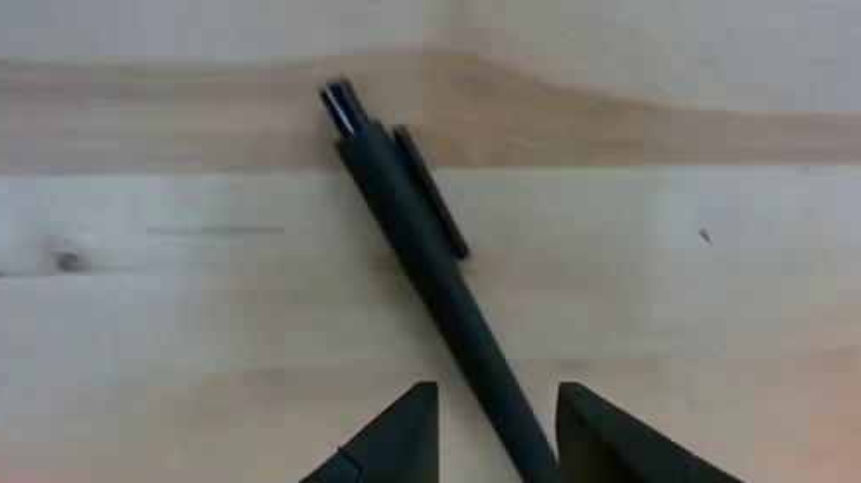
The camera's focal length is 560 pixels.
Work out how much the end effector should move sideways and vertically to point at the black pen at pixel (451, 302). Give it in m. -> left 0.011 / up 0.017
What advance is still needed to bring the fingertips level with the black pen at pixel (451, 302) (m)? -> 0.016
